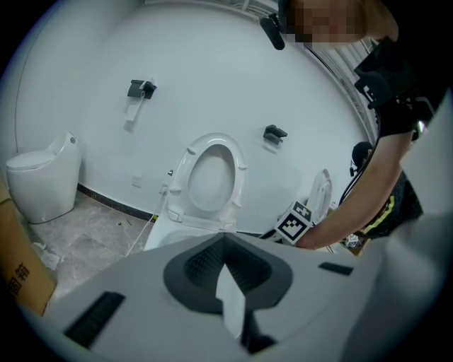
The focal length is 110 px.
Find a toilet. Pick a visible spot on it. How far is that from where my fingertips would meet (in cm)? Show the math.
Where the fingertips would meet: at (233, 229), depth ≈ 11.0 cm
Toilet: at (207, 191), depth ≈ 53.4 cm
Forward = object depth - fingertip depth = 53.4 - 11.0 = 42.4 cm
Right of the fingertips ≈ -10.2 cm
Down from the fingertips ≈ 0.3 cm
Straight-line distance = √(forward² + right² + down²) = √(42.4² + (-10.2)² + 0.3²) = 43.6 cm
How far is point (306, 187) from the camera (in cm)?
110.1
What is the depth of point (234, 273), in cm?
8.6
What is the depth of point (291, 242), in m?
0.21
